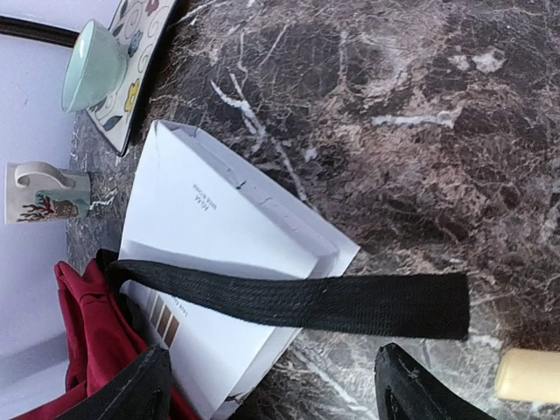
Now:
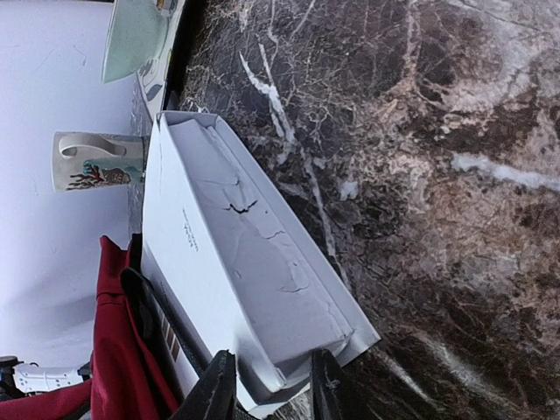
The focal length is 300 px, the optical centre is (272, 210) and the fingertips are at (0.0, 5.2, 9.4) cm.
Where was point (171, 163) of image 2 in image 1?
[174, 155]
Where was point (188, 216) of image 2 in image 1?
[202, 187]
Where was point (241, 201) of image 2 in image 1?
[234, 182]
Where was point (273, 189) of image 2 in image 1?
[251, 169]
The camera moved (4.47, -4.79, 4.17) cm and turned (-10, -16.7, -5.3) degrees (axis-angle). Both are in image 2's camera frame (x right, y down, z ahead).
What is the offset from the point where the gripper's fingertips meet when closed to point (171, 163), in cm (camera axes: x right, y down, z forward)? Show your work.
Same point in image 1: (174, 155)
Lens distortion: small
With the camera's turn undone = (174, 155) rotated by (10, 16.7, 5.3) degrees = (270, 97)
Disparity in x = 270 - 171 = 99 px
Pixels from centre = 270 - 272 = -2 px
Depth = (focal length × move right - pixels from centre × move ahead) / disparity = (300 × 4.47 - (-2) × 4.17) / 99 = (1341 - (-8.34)) / 99 = 1349.34 / 99 = 13.6 cm
Right of the camera ≈ -4.8 cm
Down from the camera ≈ -2.2 cm
Offset = (right, down, depth) - fingertips = (-4.8, -2.2, 13.6) - (0.0, 5.2, 9.4) = (-4.8, -7.4, 4.2) cm
Between the fingers? no
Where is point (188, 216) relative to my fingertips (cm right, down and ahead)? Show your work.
Same point in image 1: (202, 187)
Lens distortion: small
With the camera's turn undone = (202, 187) rotated by (10, 16.7, 5.3) degrees = (295, 132)
Disparity in x = 295 - 188 = 107 px
Pixels from centre = 295 - 272 = 23 px
Depth = (focal length × move right - pixels from centre × move ahead) / disparity = (300 × 4.47 - 23 × 4.17) / 107 = (1341 - 95.91) / 107 = 1245.09 / 107 = 11.6 cm
Right of the camera = (x - centre x) × depth / focal length = (188 - 272) × 11.6 / 300 = -3.2 cm
Down from the camera = (y - centre y) × depth / focal length = (216 - 210) × 11.6 / 300 = 0.2 cm
Offset = (right, down, depth) - fingertips = (-3.2, 0.2, 11.6) - (0.0, 5.2, 9.4) = (-3.2, -5.0, 2.2) cm
Between the fingers? no
